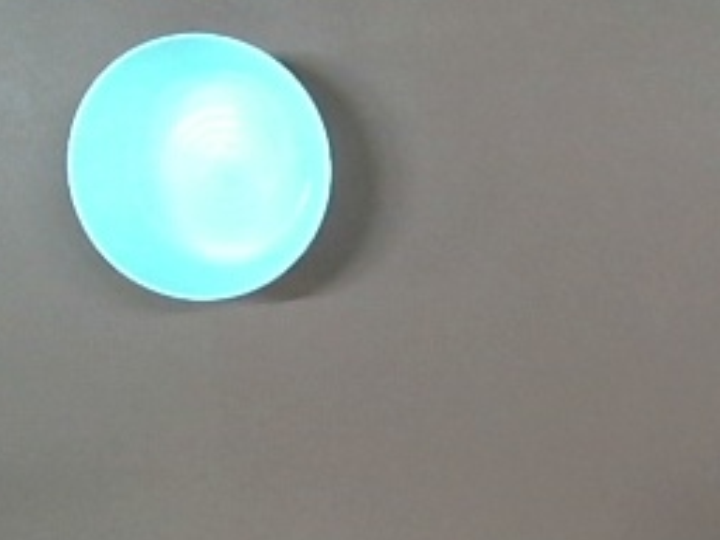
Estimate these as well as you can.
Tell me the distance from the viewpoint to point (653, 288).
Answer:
52.0cm
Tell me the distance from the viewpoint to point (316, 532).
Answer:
55.6cm
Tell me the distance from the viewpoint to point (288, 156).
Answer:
52.8cm
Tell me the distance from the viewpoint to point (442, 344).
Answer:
53.8cm
